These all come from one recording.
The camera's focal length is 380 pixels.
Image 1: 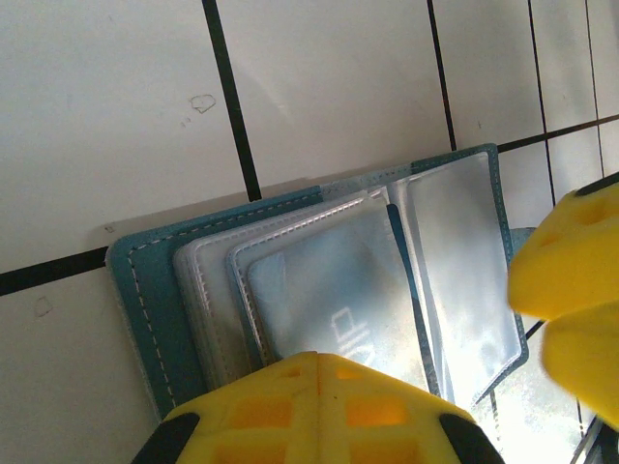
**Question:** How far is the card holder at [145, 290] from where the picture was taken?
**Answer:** About 8.0 centimeters

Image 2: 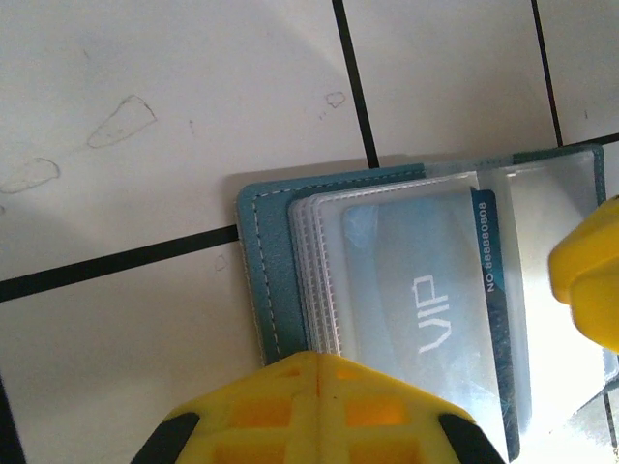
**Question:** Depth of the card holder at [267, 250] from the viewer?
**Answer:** About 9.3 centimeters

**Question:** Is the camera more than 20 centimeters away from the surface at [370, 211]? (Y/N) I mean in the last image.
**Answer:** N

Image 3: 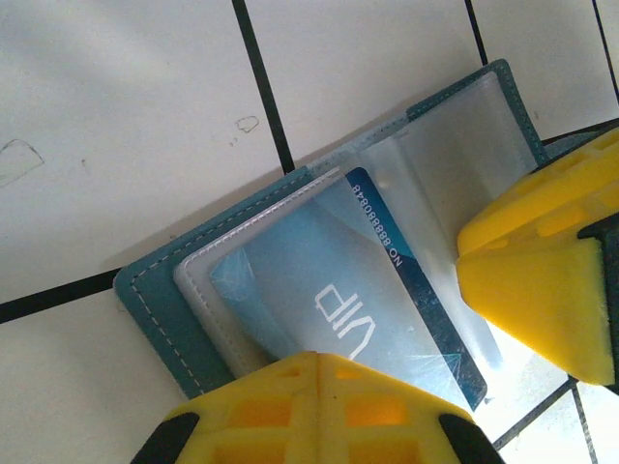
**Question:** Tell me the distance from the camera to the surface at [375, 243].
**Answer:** About 11.1 centimeters

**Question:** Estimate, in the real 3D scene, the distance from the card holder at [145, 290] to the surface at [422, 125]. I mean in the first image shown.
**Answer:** About 11.7 centimeters

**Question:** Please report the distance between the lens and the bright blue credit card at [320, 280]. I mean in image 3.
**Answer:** About 10.2 centimeters

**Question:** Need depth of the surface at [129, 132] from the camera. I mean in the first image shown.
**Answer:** About 8.3 centimeters

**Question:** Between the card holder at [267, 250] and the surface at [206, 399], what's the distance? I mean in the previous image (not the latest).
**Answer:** About 3.6 centimeters

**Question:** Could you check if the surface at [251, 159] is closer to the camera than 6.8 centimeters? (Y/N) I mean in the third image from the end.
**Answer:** N

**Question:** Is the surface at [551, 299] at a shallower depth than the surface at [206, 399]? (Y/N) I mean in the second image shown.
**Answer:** N

